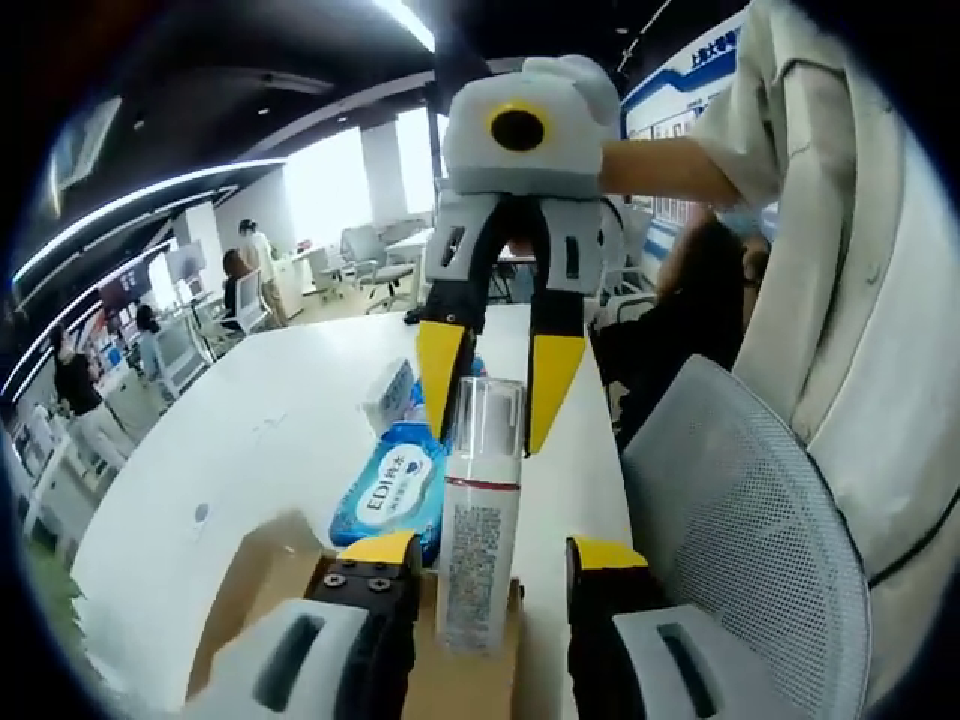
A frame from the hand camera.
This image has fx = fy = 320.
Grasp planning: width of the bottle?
2.8 centimeters.
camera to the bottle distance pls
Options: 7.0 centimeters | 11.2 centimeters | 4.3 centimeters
11.2 centimeters
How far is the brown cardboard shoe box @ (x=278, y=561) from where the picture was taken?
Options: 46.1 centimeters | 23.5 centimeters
23.5 centimeters
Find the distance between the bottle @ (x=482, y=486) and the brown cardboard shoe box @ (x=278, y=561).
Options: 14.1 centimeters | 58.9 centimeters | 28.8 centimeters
28.8 centimeters
